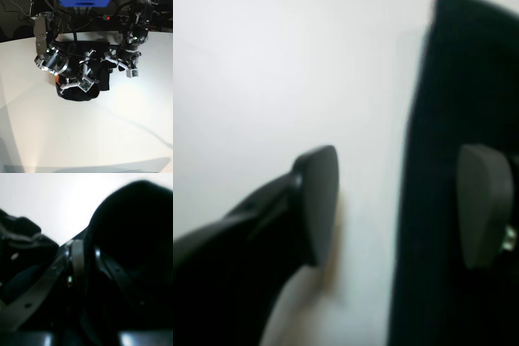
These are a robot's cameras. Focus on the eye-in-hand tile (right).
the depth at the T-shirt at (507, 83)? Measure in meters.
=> 0.143 meters
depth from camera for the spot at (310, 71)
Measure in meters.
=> 0.147 meters
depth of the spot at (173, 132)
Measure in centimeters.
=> 14.0 centimeters
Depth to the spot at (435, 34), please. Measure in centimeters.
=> 14.8 centimeters
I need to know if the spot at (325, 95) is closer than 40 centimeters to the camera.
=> Yes
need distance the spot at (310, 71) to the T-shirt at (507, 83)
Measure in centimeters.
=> 10.2 centimeters
